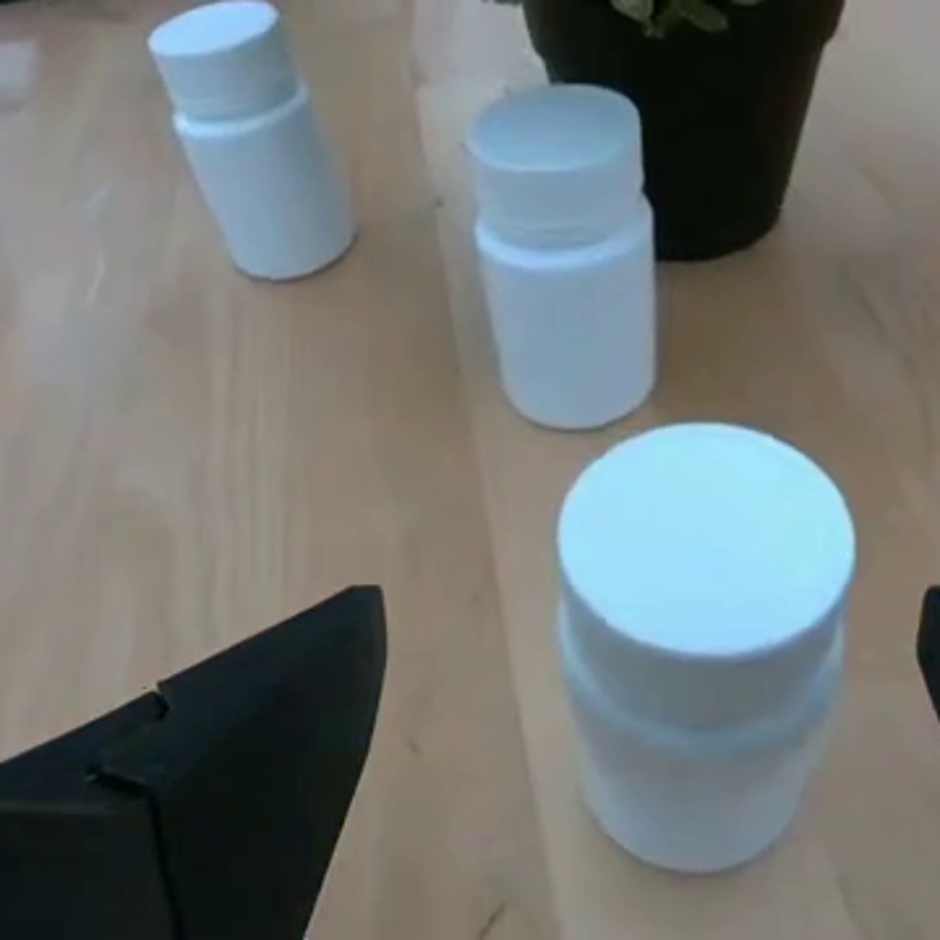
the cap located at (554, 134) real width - 33 millimeters
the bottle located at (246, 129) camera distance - 233 millimeters
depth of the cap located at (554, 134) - 171 millimeters
